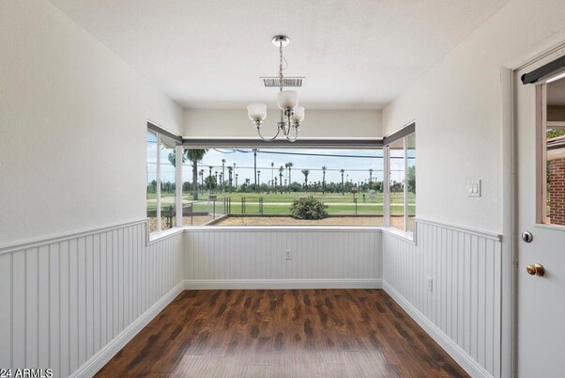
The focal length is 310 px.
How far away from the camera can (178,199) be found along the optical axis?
14.7ft

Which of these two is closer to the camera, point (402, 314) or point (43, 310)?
point (43, 310)

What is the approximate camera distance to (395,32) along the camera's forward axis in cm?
229

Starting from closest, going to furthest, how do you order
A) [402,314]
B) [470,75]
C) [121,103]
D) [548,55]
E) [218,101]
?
[548,55] < [470,75] < [121,103] < [402,314] < [218,101]

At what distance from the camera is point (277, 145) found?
4.57m

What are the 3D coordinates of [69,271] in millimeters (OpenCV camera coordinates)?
(-1398, 541, 2077)

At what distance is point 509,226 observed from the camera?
1.94m

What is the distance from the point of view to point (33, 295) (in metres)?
1.79

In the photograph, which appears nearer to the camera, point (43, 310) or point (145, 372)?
point (43, 310)

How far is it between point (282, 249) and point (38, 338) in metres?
2.89

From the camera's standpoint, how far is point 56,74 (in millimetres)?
2008

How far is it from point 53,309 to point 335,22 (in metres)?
2.58

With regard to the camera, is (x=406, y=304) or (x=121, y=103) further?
(x=406, y=304)

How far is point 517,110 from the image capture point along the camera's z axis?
6.26 feet

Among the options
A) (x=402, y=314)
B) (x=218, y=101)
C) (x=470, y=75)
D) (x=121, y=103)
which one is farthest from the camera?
(x=218, y=101)

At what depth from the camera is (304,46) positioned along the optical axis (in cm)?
250

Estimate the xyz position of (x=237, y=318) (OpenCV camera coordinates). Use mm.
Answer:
(-471, 1367, 3325)

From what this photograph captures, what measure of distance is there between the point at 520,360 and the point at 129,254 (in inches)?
120

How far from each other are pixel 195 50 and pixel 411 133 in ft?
8.25

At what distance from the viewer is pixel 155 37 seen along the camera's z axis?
2.37 metres

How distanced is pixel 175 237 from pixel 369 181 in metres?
2.84

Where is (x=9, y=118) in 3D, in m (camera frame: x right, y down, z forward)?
(-1.44, -0.37, 1.67)

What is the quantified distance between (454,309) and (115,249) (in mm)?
2822
